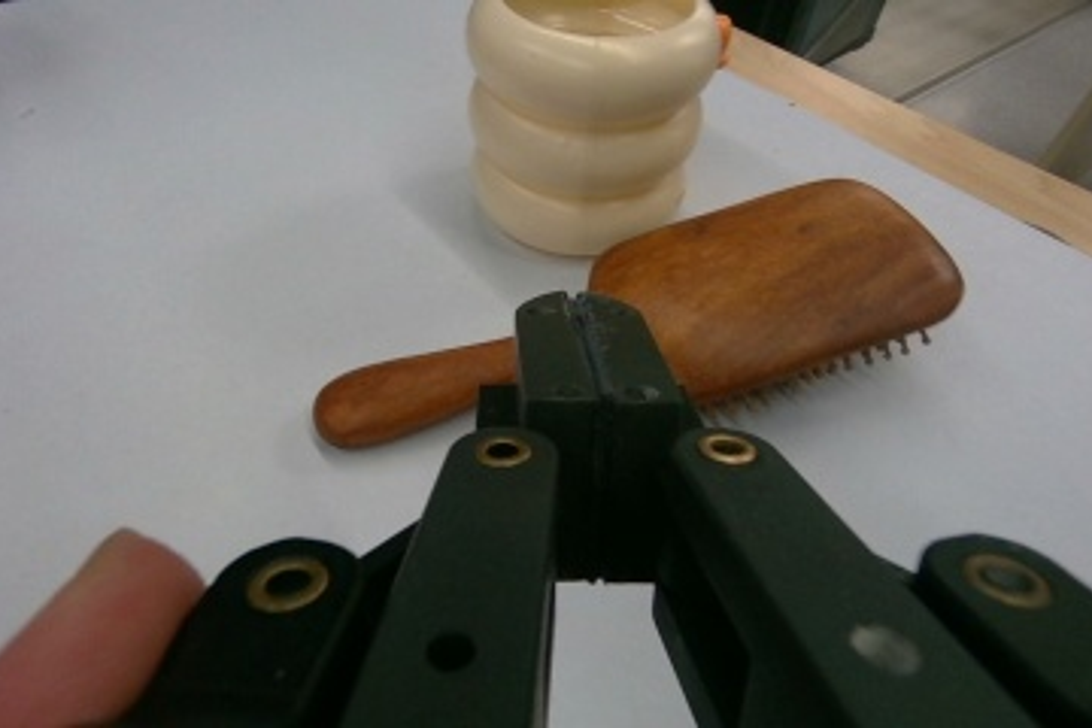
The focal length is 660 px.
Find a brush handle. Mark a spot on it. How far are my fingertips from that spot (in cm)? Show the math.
Where the fingertips would meet: at (578, 402), depth ≈ 11.2 cm
Brush handle: at (404, 392), depth ≈ 23.2 cm
Ahead = object depth − fingertip depth = 23.2 − 11.2 = 12.0 cm
Right of the fingertips ≈ -5.2 cm
Down from the fingertips ≈ 0.4 cm
Distance = √(ahead² + right² + down²) = √(12.0² + (-5.2)² + 0.4²) = 13.1 cm
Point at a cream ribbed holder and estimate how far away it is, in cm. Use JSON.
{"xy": [593, 68], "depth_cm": 23.5}
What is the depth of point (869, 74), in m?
2.024
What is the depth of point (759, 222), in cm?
25.5
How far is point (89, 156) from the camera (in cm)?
34.5
